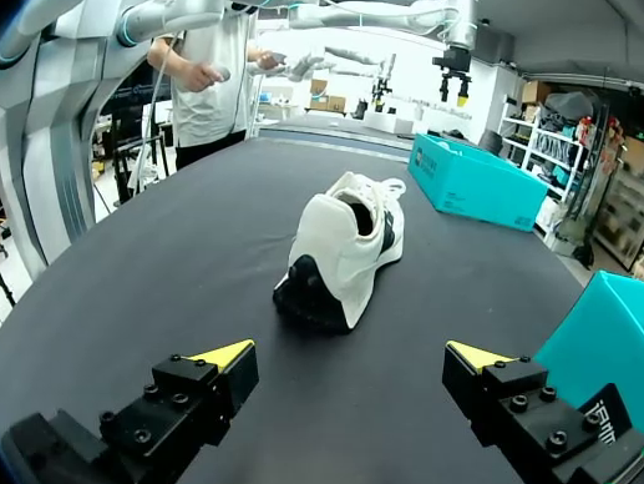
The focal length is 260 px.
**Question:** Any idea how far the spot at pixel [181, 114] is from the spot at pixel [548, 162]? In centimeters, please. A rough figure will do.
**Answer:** 410 centimeters

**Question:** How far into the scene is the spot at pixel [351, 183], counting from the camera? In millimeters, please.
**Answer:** 288 millimeters

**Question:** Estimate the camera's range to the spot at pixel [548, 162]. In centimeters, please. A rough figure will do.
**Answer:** 252 centimeters

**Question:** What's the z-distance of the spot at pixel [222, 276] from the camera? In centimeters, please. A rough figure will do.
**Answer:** 29 centimeters

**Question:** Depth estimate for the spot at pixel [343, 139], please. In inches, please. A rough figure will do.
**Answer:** 53 inches

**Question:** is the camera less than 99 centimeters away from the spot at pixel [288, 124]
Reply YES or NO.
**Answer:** NO

